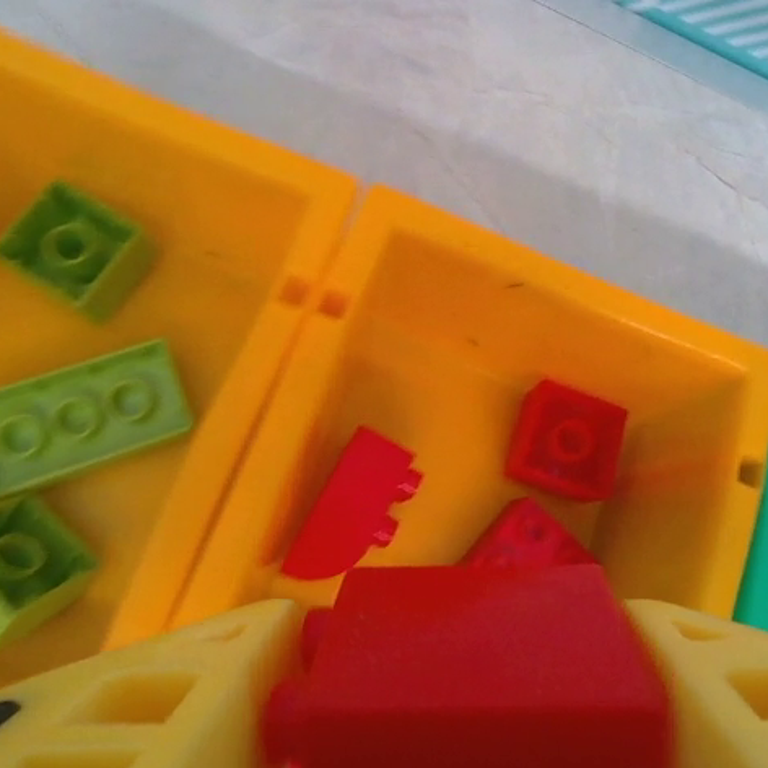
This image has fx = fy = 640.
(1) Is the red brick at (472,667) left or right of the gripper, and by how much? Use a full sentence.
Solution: I need to move sideways to line up with the red brick at (472,667), and the move is 0.1 cm right.
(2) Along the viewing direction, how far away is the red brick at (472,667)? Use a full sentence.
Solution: The range from the camera to the red brick at (472,667) is 6.9 cm.
